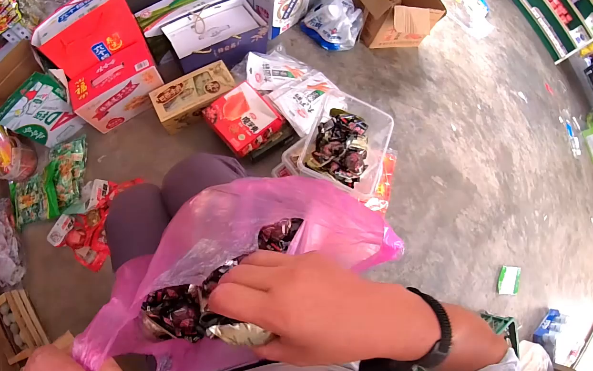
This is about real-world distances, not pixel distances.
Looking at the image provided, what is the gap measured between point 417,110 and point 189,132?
2.826 ft

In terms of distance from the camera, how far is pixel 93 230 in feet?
2.533

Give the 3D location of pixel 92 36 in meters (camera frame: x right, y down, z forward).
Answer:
(-0.547, -0.459, 0.615)

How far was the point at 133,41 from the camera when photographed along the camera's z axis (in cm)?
73.6

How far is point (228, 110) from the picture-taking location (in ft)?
2.626

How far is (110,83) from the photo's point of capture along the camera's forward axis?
70.3 centimetres

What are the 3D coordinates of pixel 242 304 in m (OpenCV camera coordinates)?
(-0.035, 0.080, 0.184)

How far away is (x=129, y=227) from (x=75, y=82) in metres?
0.598

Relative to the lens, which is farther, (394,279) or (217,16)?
(394,279)

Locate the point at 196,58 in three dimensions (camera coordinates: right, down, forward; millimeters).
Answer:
(-291, -402, 815)

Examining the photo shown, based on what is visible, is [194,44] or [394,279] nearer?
[194,44]

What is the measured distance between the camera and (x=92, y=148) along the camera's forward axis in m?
0.854

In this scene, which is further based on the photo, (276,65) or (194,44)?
(276,65)

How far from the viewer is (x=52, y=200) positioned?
28.69 inches

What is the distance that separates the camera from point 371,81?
107.7 centimetres

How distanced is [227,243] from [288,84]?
0.773 m

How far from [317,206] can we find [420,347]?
0.159 meters

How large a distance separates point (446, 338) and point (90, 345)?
0.899 feet

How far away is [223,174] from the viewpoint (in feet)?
1.463

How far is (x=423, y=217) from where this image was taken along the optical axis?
3.280 ft

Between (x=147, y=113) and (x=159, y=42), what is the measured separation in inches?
10.74
